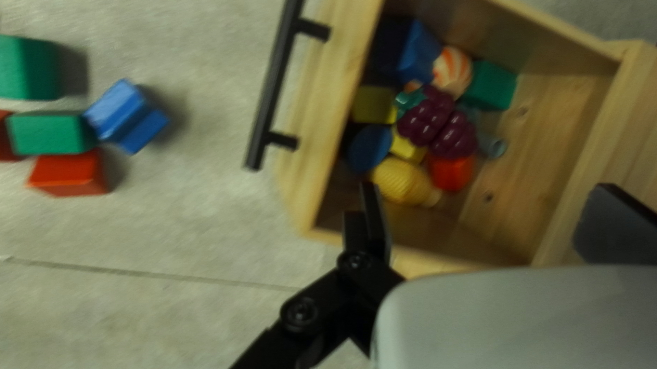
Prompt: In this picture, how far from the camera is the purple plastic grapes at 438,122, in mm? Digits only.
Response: 282

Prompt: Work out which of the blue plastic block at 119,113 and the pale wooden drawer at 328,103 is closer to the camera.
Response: pale wooden drawer

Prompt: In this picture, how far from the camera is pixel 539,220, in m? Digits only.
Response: 0.267

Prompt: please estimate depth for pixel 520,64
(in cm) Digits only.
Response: 28.6

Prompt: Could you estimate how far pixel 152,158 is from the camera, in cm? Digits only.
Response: 30.6

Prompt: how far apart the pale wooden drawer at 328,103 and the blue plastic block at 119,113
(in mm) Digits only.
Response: 158

